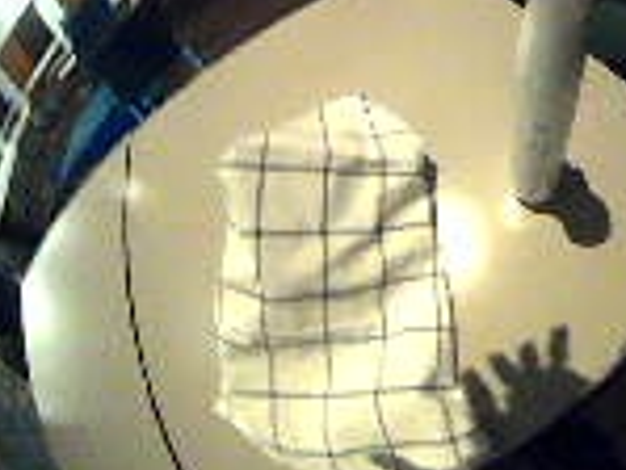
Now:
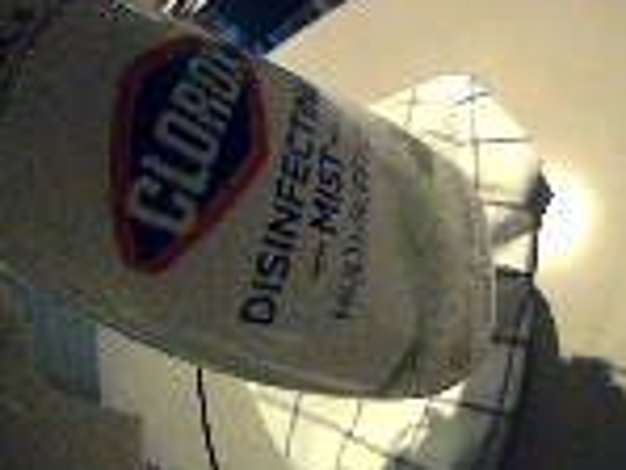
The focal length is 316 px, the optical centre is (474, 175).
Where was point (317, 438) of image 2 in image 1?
[300, 412]
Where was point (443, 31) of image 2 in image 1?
[330, 68]
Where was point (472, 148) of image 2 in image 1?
[374, 141]
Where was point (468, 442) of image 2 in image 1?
[427, 358]
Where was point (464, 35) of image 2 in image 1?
[349, 69]
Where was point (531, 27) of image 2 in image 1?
[402, 57]
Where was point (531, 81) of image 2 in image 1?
[408, 97]
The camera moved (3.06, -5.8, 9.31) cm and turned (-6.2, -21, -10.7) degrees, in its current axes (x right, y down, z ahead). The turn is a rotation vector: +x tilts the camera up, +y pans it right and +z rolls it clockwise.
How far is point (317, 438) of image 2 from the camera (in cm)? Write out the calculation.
Same point in image 1: (300, 412)
Lens distortion: too large to triangulate
Depth by eye: about 19.6 cm
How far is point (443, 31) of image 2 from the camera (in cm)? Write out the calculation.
Same point in image 1: (330, 68)
Lens distortion: too large to triangulate
Depth by eye: about 41.9 cm
